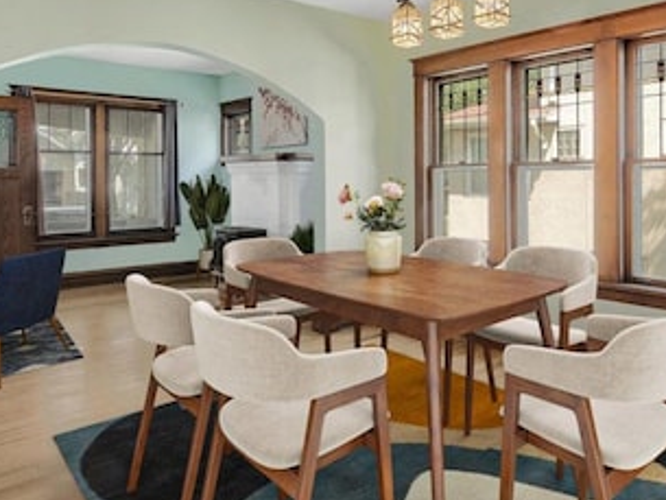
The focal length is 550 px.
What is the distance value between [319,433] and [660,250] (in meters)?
2.83

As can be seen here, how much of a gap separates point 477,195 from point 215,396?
10.1ft

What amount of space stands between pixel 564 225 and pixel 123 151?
224 inches

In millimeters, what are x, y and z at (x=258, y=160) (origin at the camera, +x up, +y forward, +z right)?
(1104, 6670, -832)

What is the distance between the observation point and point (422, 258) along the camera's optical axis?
327cm

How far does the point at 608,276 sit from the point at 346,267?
6.09 ft

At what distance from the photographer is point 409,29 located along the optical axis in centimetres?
261

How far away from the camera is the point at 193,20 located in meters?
3.93

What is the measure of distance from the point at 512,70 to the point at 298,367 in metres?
3.38

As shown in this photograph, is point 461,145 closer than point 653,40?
No

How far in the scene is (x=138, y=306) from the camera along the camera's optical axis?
2212 mm

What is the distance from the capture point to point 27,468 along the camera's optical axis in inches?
111

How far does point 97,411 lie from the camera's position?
3.41 meters

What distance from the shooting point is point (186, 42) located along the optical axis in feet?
12.9

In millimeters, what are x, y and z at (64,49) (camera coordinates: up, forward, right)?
(1280, 3589, -1645)

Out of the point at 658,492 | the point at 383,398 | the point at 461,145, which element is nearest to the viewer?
the point at 383,398

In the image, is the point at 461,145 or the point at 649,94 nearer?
the point at 649,94

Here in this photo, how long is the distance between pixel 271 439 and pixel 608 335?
129cm

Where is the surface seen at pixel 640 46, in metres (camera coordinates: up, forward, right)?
(1.33, 3.24, 2.02)

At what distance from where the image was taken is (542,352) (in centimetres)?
155

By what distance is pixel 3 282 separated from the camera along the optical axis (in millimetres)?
3816

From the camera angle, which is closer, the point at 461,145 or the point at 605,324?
the point at 605,324

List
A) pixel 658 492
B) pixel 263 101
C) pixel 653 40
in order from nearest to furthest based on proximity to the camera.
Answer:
1. pixel 658 492
2. pixel 653 40
3. pixel 263 101
